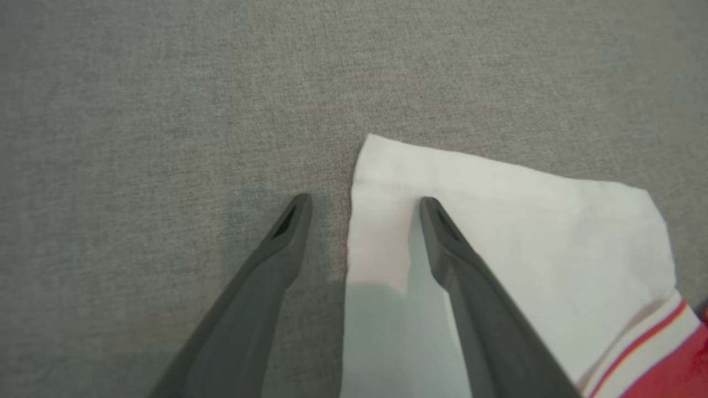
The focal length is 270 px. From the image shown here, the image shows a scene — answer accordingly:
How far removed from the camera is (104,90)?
3.72 inches

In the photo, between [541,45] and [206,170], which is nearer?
[206,170]

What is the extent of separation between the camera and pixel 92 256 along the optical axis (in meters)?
0.084

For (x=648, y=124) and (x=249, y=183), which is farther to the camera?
(x=648, y=124)

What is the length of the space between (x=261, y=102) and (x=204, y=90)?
2.1 cm

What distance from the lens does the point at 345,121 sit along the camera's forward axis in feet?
0.341

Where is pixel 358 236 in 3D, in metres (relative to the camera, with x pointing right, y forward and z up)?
(0.002, 0.096, -0.016)

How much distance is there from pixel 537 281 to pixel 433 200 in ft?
0.172

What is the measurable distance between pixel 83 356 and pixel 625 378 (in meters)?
0.195

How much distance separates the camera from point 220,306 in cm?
6.2

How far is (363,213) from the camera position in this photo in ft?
0.319

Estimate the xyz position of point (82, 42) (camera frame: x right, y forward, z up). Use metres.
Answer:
(-0.102, 0.097, 0.056)

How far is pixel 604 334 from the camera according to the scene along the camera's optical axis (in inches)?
4.09

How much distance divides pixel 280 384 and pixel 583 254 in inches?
4.92

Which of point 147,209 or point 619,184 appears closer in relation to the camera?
point 147,209

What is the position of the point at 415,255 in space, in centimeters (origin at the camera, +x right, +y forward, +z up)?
(2.3, 9.8, -2.3)

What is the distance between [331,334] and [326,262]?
0.024m

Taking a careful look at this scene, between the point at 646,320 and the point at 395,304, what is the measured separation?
0.371 feet

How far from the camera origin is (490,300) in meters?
0.064

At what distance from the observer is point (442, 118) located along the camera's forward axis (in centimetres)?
11.0

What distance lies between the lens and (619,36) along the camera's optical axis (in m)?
0.139
